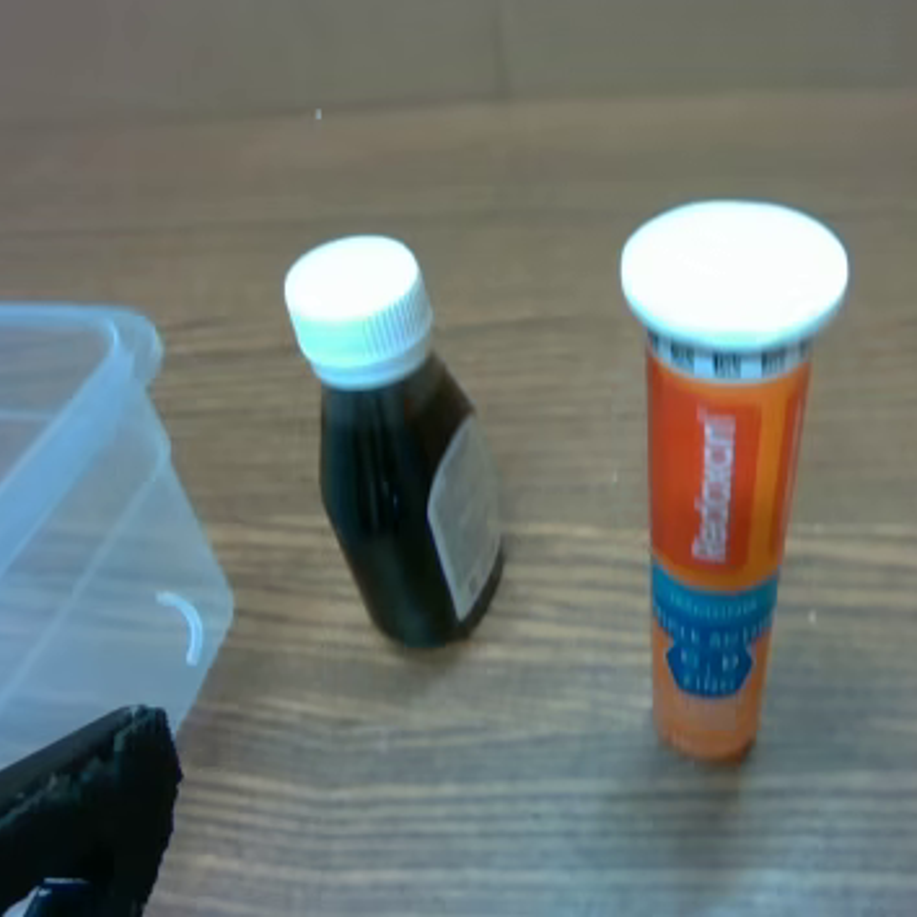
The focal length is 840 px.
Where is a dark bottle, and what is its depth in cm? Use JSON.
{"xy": [410, 501], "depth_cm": 20.3}
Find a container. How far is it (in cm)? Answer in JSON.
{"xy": [71, 589], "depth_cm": 18.4}
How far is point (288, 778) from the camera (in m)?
0.218
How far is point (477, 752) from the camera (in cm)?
21.9
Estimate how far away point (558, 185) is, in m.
0.458
